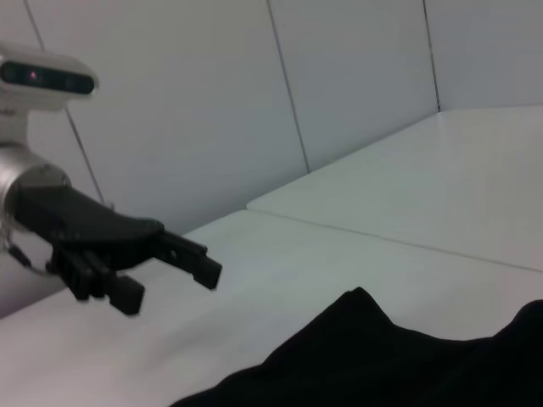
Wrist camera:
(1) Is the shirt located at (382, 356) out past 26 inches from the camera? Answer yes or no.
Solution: No.
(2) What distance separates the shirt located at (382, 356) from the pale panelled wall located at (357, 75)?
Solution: Around 30.9 inches.
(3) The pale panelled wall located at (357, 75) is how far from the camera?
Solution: Around 42.9 inches.
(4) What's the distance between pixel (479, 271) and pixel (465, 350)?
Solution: Around 5.0 inches.
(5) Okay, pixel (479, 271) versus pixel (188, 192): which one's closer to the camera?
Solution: Pixel (479, 271).
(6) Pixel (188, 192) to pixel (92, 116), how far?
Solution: Around 8.1 inches.
